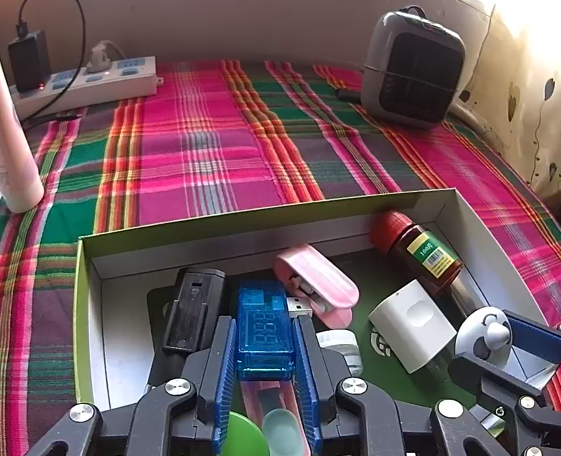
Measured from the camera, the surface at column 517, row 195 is 30.8 cm away.
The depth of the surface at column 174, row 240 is 15.0 cm.
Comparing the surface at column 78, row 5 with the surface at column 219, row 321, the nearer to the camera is the surface at column 219, row 321.
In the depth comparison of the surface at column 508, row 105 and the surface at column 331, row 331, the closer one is the surface at column 331, row 331.
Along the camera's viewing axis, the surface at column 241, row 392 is 12.4 cm out.
